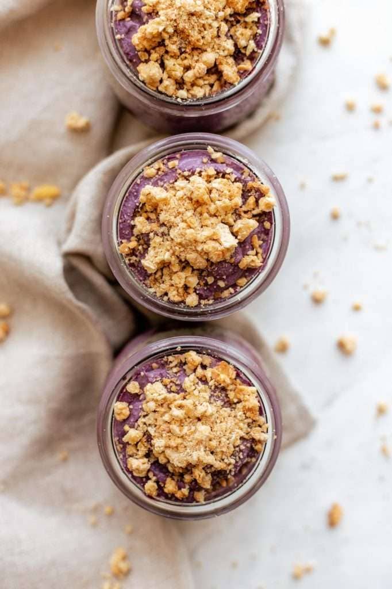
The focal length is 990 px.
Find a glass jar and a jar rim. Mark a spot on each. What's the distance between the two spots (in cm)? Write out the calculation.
Glass jar: at (201, 345), depth ≈ 42.8 cm
Jar rim: at (216, 304), depth ≈ 42.0 cm
Offset in the image plane ≈ 1.9 cm
Depth offset = 42.8 - 42.0 = 0.8 cm
Total distance = √(offset in the image plane² + depth offset²) = √(1.9² + 0.8²) = 2.1 cm
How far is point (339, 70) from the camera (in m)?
0.481
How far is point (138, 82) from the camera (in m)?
0.422
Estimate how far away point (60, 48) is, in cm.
46.6
